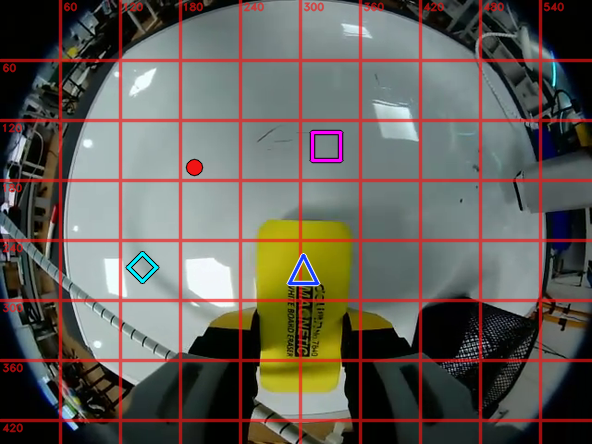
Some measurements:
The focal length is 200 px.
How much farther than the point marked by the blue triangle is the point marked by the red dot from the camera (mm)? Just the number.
42
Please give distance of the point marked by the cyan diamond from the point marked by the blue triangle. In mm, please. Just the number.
146
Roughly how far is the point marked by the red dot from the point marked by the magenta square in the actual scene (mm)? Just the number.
103
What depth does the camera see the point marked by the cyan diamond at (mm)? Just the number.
127
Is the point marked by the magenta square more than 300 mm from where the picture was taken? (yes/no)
no
